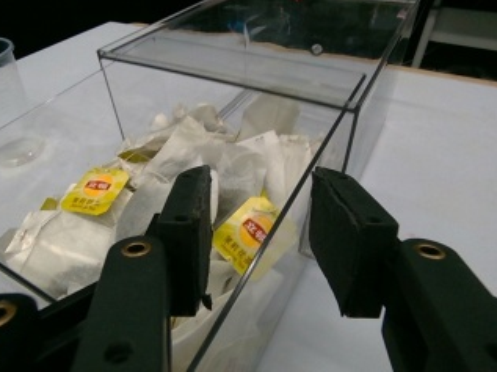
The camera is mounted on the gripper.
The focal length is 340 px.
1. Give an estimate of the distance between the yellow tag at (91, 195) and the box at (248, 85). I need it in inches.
around 3.8 inches
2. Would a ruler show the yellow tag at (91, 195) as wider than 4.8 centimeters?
no
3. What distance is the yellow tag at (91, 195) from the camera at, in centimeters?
around 17.6 centimeters
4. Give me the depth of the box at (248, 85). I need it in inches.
around 6.3 inches
